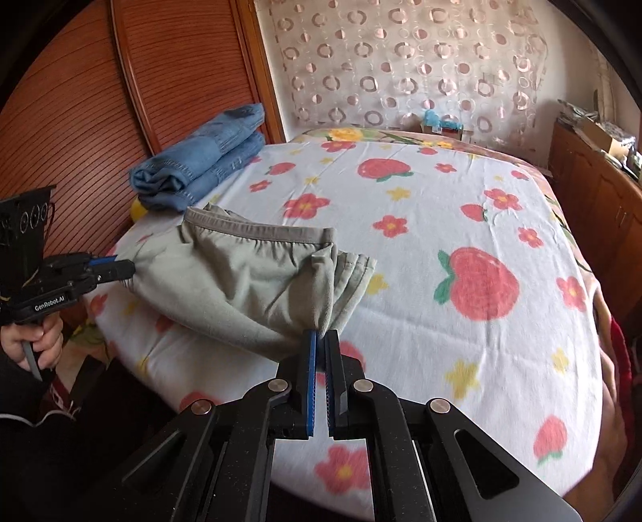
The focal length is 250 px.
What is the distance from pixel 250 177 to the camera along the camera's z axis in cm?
42.0

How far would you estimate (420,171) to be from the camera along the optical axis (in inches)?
14.14

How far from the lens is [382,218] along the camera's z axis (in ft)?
0.922

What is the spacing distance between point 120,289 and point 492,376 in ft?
1.280

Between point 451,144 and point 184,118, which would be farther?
point 451,144

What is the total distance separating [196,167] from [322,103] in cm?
192.7

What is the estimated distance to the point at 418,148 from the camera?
0.430 meters

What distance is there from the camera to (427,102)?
1.538m

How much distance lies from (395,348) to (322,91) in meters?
2.190

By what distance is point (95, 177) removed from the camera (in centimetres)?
53.2

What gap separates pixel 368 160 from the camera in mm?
408

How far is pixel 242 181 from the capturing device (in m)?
0.414

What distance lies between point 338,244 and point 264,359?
0.134 meters

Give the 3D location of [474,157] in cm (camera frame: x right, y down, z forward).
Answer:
(28.1, -19.5, 39.1)

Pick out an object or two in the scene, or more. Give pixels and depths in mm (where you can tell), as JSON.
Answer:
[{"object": "bed sheet", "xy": [461, 224], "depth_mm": 259}, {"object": "wooden slatted wall", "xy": [80, 120]}]

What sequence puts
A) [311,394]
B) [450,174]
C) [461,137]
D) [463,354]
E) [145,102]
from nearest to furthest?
[311,394] → [463,354] → [450,174] → [145,102] → [461,137]

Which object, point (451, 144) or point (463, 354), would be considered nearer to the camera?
point (463, 354)

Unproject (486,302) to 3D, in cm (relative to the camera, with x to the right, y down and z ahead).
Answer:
(13.9, 3.1, 18.3)
